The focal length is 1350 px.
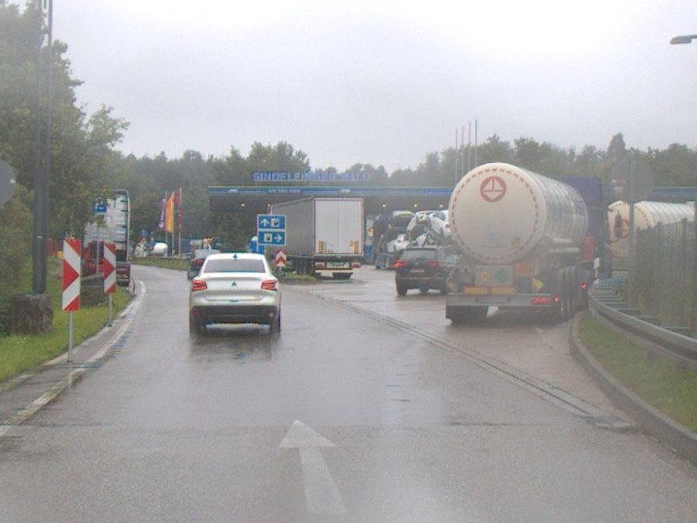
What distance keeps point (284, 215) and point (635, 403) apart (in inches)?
2288

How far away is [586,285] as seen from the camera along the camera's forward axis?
94.4 feet

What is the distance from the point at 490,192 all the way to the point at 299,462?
18.3m

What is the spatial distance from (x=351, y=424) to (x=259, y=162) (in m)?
58.8

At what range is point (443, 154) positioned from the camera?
1115 inches

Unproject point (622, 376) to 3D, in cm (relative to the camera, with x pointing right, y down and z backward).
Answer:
(319, 127, -1570)

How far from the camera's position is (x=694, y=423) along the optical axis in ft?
37.9

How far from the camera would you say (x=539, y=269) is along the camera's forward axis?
97.8ft

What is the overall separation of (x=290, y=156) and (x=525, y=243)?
4353cm

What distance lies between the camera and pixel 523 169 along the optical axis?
2820 cm

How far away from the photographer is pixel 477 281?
28.0m

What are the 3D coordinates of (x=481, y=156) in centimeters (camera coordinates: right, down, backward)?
(277, -208, -2813)

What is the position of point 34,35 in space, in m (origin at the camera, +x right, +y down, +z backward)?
(-11.46, -7.85, -49.51)

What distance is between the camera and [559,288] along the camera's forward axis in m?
29.1

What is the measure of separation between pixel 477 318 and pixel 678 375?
13.3 meters

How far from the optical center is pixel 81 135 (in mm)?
41682

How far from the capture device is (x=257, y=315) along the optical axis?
25.1m
